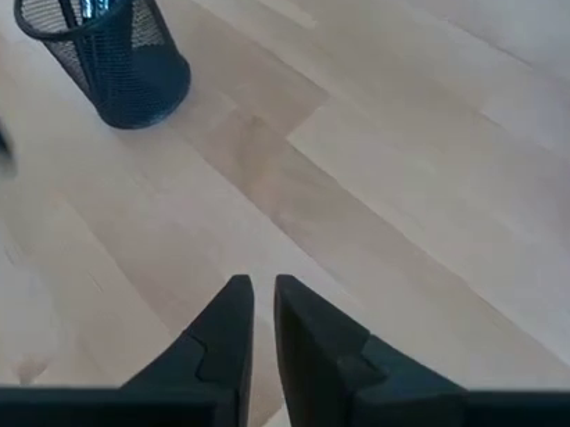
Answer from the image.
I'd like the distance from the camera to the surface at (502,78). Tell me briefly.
About 0.320 m from the camera.
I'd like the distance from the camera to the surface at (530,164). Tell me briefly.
About 0.292 m from the camera.
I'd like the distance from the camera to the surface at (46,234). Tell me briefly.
About 0.317 m from the camera.
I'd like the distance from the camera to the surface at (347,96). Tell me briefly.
About 0.330 m from the camera.
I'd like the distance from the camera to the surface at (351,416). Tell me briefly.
About 0.062 m from the camera.
